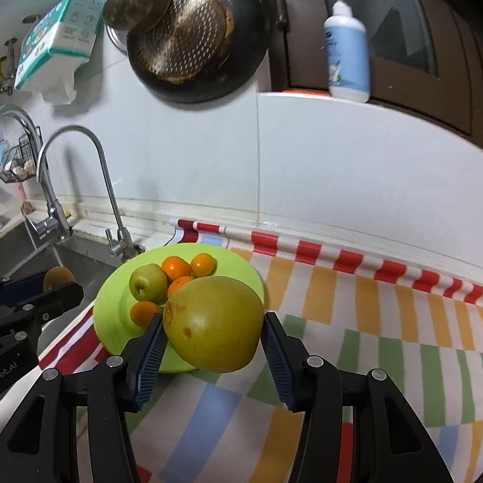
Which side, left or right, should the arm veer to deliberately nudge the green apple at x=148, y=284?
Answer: Left.
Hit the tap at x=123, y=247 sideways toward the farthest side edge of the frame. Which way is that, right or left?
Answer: Right.
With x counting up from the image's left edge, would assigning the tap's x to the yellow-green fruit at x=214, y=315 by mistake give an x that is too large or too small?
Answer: Too small.
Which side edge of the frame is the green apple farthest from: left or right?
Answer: Right.
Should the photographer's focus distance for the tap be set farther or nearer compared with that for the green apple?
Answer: Farther.
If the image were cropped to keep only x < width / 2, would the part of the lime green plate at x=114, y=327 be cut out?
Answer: No.
